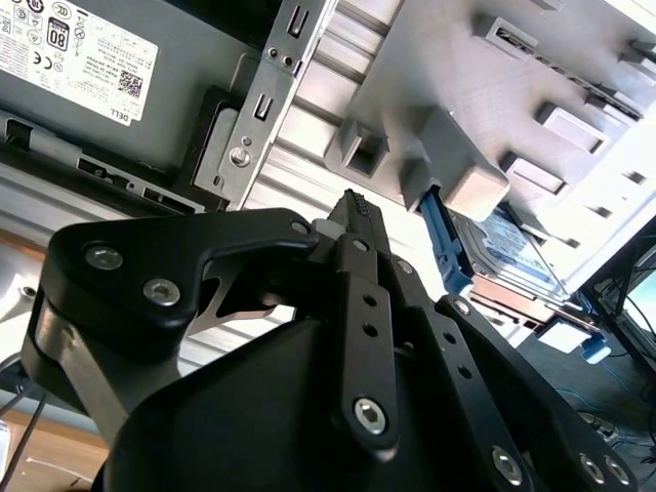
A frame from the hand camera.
The surface at (x=152, y=308) and the disk at (x=513, y=251): which is further from the camera?
disk at (x=513, y=251)
please estimate depth for the surface at (x=278, y=260)
Use cm. Number only.
10.6
I'm wondering how far the surface at (x=435, y=58) is from the disk at (x=513, y=251). Use cm. Number only.
16.0
Let me know the depth of the surface at (x=71, y=58). Use cm. Number only.
18.3
With the surface at (x=161, y=355) as zero, what's the depth of the surface at (x=568, y=333), in cm? Number only.
18.2
